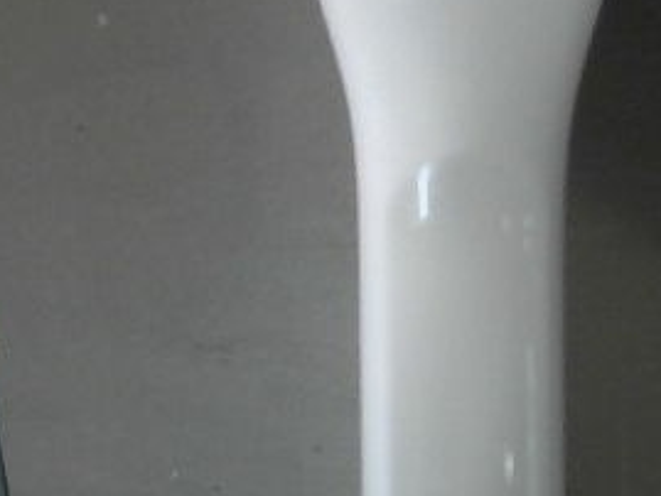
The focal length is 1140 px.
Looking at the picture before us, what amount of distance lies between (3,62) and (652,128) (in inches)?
4.24

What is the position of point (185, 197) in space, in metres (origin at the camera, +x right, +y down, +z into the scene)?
(-0.024, -0.008, 0.193)

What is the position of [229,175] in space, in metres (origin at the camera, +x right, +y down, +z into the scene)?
(-0.016, -0.012, 0.190)

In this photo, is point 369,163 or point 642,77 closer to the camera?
point 369,163

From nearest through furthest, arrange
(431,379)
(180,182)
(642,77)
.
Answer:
(431,379) → (642,77) → (180,182)

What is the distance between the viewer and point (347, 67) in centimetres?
13.8

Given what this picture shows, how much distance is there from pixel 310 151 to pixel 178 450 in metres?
0.060

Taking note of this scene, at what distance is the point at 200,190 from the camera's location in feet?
0.630

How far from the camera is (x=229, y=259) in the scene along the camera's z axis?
19.3 cm

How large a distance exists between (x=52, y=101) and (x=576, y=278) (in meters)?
0.092

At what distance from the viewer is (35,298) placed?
8.13 inches

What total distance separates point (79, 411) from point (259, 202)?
5.4 centimetres

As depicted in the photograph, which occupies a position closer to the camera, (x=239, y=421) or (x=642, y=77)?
(x=642, y=77)

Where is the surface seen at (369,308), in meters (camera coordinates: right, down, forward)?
(0.005, 0.007, 0.136)

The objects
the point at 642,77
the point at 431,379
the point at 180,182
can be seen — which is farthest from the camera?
the point at 180,182

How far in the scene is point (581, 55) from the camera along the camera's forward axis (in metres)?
0.135

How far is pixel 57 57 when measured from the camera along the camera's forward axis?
0.644 feet

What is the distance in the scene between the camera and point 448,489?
128 millimetres

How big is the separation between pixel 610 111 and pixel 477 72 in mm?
47

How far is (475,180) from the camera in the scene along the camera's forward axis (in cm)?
13.0

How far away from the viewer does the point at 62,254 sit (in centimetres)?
20.3

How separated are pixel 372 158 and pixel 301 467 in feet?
0.257

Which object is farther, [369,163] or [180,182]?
[180,182]
